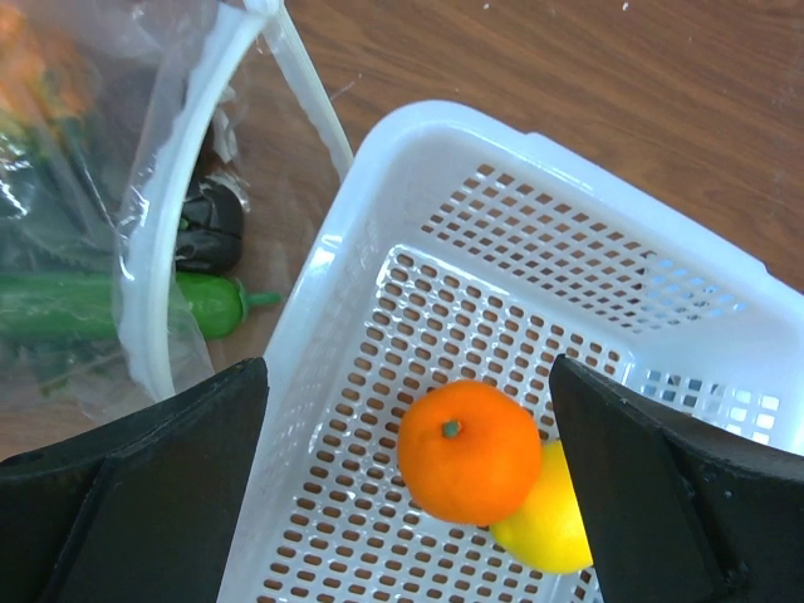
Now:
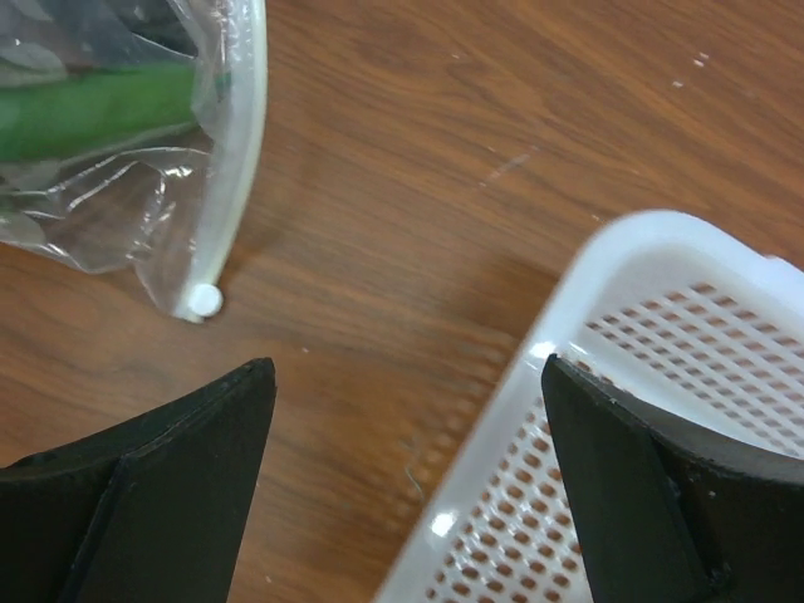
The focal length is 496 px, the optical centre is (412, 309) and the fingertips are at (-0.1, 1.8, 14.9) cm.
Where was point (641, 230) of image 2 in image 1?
[409, 120]
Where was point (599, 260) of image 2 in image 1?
[377, 152]
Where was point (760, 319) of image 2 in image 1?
[536, 190]
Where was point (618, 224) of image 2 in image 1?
[389, 117]
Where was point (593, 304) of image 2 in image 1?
[395, 198]
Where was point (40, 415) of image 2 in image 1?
out of view
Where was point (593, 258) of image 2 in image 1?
[370, 150]
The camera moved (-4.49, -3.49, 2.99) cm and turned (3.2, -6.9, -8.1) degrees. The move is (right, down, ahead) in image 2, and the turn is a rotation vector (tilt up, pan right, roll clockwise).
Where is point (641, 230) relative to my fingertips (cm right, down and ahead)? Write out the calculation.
In image 1: (409, 120)
Lens distortion: small
Without the rotation = (409, 120) rotated by (-3.2, 6.9, 8.1) degrees = (493, 155)
Parallax in x = 493 - 641 = -148 px
Pixels from centre = 493 - 412 = 81 px
Depth = (focal length * move right - pixels from centre * move ahead) / parallax = (496 * (-4.49) - 81 * 2.99) / (-148) = (-2227.04 - 242.19) / (-148) = -2469.23 / (-148) = 16.7 cm
Right of the camera = (x - centre x) * depth / focal length = (641 - 412) * 16.7 / 496 = 7.7 cm
Down from the camera = (y - centre y) * depth / focal length = (230 - 309) * 16.7 / 496 = -2.7 cm
From the fingertips = (right, down, depth) - fingertips = (7.7, -2.7, 16.7) - (-0.1, 1.8, 14.9) = (7.8, -4.5, 1.8) cm
If I closed now, would that point be between the fingertips? no
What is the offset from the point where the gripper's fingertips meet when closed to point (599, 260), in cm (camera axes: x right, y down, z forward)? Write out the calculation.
In image 1: (377, 152)
Lens distortion: small
Without the rotation = (377, 152) rotated by (-3.2, 6.9, 8.1) degrees = (457, 183)
Parallax in x = 457 - 599 = -142 px
Pixels from centre = 457 - 412 = 45 px
Depth = (focal length * move right - pixels from centre * move ahead) / parallax = (496 * (-4.49) - 45 * 2.99) / (-142) = (-2227.04 - 134.55) / (-142) = -2361.59 / (-142) = 16.6 cm
Right of the camera = (x - centre x) * depth / focal length = (599 - 412) * 16.6 / 496 = 6.3 cm
Down from the camera = (y - centre y) * depth / focal length = (260 - 309) * 16.6 / 496 = -1.6 cm
From the fingertips = (right, down, depth) - fingertips = (6.3, -1.6, 16.6) - (-0.1, 1.8, 14.9) = (6.4, -3.4, 1.7) cm
If I closed now, would that point be between the fingertips? no
